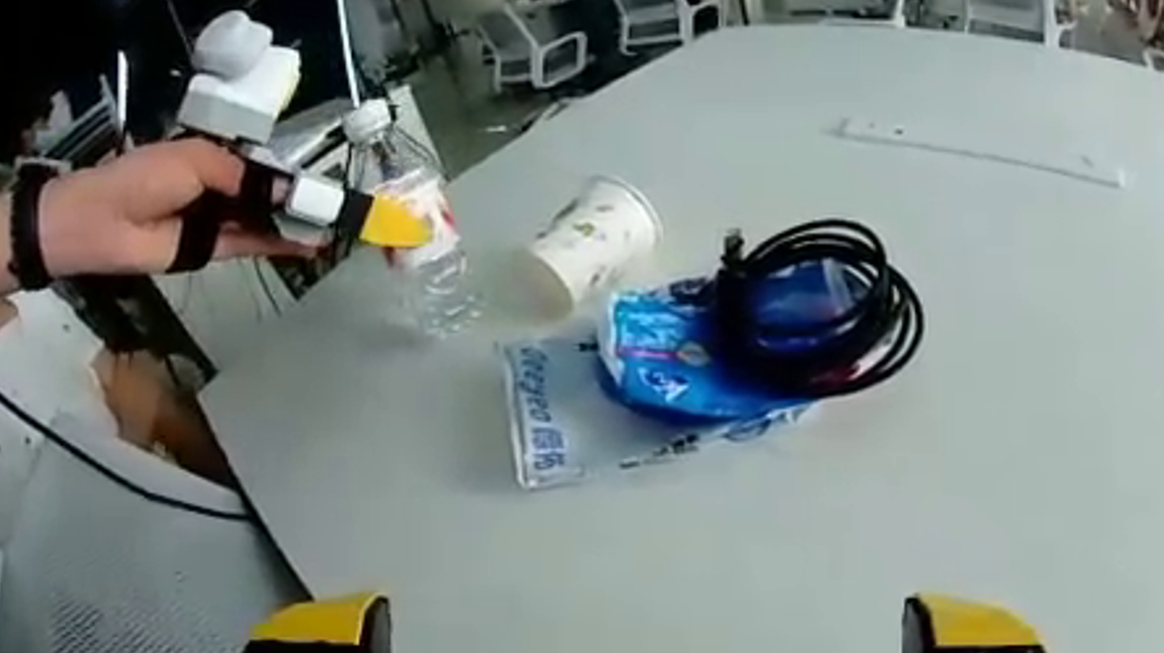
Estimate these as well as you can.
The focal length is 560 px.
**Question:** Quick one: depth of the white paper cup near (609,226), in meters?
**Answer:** Its depth is about 0.350 m.

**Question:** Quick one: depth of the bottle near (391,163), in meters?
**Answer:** Its depth is about 0.319 m.

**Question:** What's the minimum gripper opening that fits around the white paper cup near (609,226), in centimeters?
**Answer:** It measures about 5.7 cm.

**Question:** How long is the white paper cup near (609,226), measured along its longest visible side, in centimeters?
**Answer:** close to 9.2 cm

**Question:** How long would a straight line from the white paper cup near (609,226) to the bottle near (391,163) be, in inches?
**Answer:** Roughly 5.9 in in a straight line.

